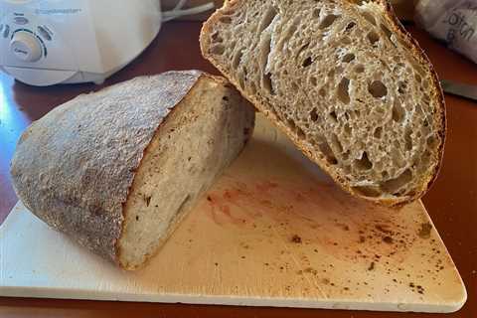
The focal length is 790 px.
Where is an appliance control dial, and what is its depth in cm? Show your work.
Pixel: (26, 47)
Edges: (13, 36), (40, 58)
Apparent span = sqrt((40 - 13)**2 + (58 - 36)**2) = 35 px
Real span ~ 3.8 cm
Depth = focal length * real span / apparent span = 790 * 3.8 / 35 = 85.8 cm
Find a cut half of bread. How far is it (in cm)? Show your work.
Pixel: (130, 160)
Edges: (29, 208), (247, 102)
Apparent span = sqrt((247 - 29)**2 + (208 - 102)**2) = 242 px
Real span ~ 21.2 cm
Depth = focal length * real span / apparent span = 790 * 21.2 / 242 = 69.2 cm
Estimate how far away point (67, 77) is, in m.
0.897
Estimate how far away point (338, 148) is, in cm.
70.6
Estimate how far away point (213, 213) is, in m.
0.728
